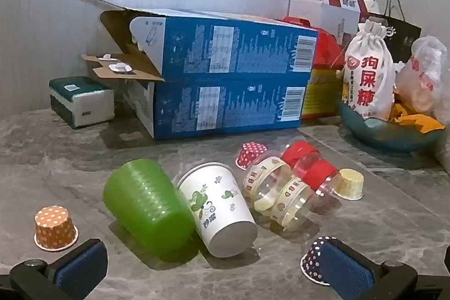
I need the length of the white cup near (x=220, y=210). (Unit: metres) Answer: Approx. 0.096m
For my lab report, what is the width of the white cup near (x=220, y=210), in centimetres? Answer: Approx. 5.1cm
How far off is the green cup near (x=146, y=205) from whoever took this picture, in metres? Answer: Approx. 0.306m
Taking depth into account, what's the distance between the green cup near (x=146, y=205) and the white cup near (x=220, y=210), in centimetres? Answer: Approx. 6.7cm
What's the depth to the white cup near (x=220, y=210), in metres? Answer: Approx. 0.311m
